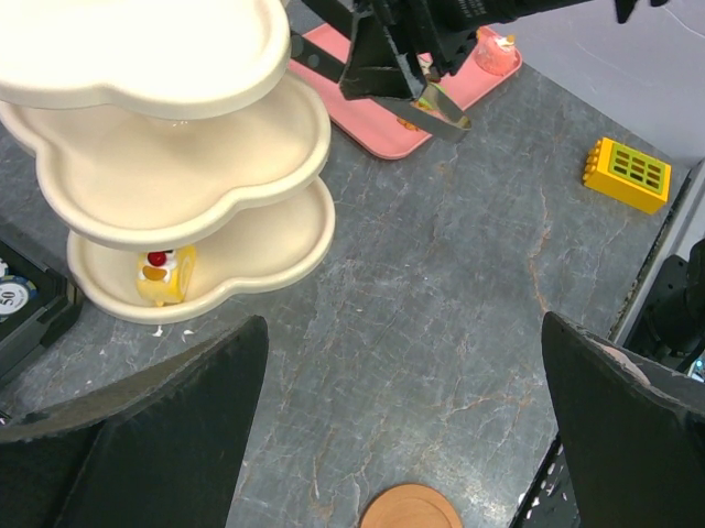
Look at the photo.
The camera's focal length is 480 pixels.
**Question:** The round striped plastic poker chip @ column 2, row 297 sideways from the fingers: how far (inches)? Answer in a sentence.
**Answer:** Measured sideways from the fingers, the position of the round striped plastic poker chip @ column 2, row 297 is 12.6 inches left.

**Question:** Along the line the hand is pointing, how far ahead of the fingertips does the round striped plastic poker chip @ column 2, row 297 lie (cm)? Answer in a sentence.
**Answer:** Along the gripper's pointing direction, the round striped plastic poker chip @ column 2, row 297 lies ahead of the fingertips by 14.0 centimeters.

